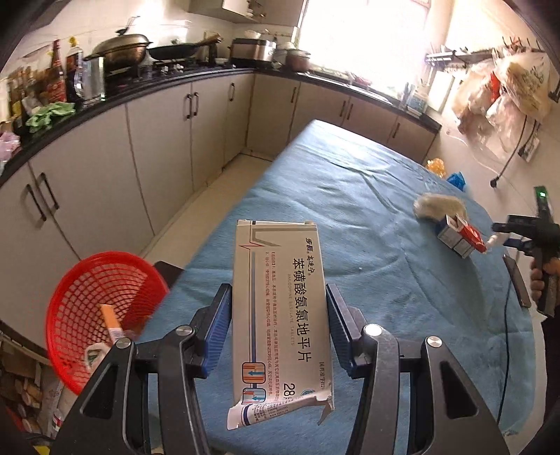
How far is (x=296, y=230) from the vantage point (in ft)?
0.42

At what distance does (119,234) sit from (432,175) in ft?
3.73

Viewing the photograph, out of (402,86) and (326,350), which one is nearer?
(326,350)

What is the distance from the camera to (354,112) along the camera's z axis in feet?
4.21

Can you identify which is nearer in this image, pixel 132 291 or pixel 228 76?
pixel 132 291

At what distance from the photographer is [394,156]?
51.7 cm

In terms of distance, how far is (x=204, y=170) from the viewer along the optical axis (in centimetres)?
125.3

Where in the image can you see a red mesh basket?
[97, 316]

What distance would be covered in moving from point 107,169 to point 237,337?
2.496ft

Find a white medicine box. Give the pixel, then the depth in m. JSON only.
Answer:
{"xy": [280, 307], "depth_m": 0.107}

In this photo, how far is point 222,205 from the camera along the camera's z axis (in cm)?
128.4

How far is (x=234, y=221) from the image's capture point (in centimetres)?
22.8

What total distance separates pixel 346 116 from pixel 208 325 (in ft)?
5.23

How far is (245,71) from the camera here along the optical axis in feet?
3.71

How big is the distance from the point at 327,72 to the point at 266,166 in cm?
108.9

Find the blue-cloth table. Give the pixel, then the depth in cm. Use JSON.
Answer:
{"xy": [350, 196], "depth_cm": 31.2}

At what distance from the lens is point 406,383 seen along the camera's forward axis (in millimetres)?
133

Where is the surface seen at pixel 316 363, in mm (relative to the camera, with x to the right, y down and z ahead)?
(19, 65, 92)

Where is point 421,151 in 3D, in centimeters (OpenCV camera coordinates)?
(107.2, -61.0, 127.5)

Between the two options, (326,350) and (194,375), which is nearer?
(194,375)
